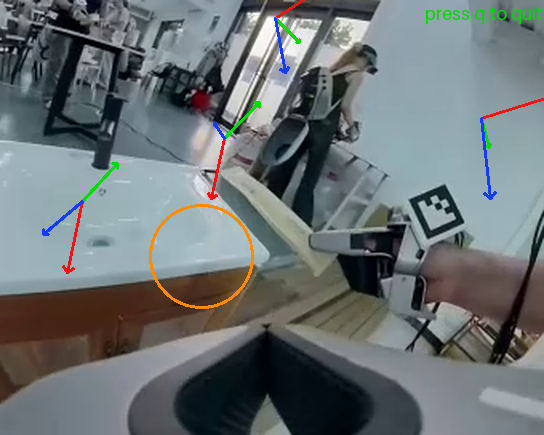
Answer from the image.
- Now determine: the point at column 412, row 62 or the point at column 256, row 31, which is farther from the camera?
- the point at column 256, row 31
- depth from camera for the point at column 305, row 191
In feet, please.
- ~6.0 ft
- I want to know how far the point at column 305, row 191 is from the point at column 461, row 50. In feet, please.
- ~6.8 ft
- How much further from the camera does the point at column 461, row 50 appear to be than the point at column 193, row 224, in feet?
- ~3.7 ft
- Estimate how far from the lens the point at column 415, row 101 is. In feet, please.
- ~6.5 ft
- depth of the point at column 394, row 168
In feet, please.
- ~7.0 ft
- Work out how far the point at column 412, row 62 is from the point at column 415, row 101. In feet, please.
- ~1.4 ft
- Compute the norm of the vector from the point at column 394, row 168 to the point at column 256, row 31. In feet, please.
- ~12.4 ft
